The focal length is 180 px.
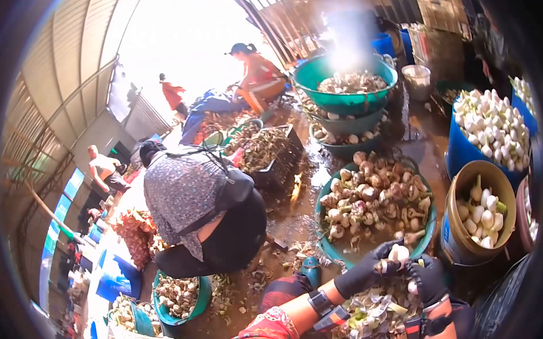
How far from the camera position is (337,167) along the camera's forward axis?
3.495ft

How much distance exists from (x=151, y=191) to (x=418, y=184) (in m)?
1.083

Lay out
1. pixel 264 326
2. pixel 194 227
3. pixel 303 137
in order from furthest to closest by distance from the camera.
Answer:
1. pixel 303 137
2. pixel 194 227
3. pixel 264 326

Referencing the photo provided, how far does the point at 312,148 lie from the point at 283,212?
1.676 ft

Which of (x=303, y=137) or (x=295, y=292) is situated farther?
(x=303, y=137)

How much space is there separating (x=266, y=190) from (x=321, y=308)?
0.962 metres

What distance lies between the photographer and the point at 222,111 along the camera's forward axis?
2388 millimetres

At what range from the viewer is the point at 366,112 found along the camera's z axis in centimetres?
71.0

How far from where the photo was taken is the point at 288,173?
45.88 inches

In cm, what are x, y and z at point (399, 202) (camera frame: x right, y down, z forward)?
(50.4, 12.2, 56.4)

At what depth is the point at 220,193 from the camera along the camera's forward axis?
2.077 feet

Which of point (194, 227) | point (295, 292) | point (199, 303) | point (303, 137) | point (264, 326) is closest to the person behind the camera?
point (264, 326)

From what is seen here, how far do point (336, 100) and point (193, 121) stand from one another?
2147 millimetres

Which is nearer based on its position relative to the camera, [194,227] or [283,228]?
[194,227]

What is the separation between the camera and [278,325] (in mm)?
226

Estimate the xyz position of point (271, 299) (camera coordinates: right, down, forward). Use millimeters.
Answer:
(-1, 300, 335)

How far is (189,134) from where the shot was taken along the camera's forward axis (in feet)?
7.503

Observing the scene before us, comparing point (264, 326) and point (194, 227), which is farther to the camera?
point (194, 227)

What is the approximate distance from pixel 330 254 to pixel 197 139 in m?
2.208

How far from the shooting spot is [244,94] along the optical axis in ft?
5.631

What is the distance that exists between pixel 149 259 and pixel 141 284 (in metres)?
0.307

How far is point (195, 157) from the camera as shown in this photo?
68.5 centimetres

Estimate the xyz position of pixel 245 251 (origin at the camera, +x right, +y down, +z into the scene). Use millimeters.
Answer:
(-112, 346, 696)
